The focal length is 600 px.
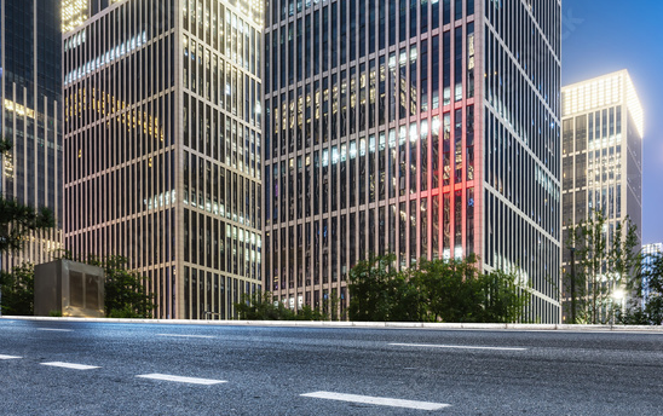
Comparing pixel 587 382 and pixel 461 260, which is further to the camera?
pixel 461 260

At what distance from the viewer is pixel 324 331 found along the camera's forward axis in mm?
11990

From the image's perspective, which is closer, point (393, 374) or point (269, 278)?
point (393, 374)

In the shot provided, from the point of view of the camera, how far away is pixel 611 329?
1171cm

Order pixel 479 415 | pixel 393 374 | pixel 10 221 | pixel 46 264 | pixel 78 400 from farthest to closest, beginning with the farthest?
1. pixel 46 264
2. pixel 10 221
3. pixel 393 374
4. pixel 78 400
5. pixel 479 415

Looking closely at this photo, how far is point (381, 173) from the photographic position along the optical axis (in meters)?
72.6

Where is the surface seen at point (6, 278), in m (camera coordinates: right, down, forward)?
(-9.21, 2.12, 19.12)

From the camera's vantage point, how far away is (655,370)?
504 cm

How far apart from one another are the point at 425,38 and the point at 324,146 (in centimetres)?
1839

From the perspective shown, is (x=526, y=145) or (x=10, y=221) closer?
(x=10, y=221)

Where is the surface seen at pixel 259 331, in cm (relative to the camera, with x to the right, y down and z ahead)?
(-136, 247, 1217)

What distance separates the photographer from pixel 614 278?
1953 centimetres

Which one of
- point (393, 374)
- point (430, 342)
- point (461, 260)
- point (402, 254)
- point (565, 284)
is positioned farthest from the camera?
point (402, 254)

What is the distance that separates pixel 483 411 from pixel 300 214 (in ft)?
249

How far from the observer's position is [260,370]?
5.76 m

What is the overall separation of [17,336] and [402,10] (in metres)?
70.1

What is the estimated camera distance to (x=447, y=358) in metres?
6.47

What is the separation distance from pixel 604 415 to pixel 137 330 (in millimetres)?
11316

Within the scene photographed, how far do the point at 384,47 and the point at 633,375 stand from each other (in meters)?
73.8

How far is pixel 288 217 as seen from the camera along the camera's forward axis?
8064 cm

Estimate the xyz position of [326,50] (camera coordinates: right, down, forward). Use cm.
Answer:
(-18, -2024, 8032)

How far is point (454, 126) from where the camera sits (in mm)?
67737

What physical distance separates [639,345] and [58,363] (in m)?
7.08
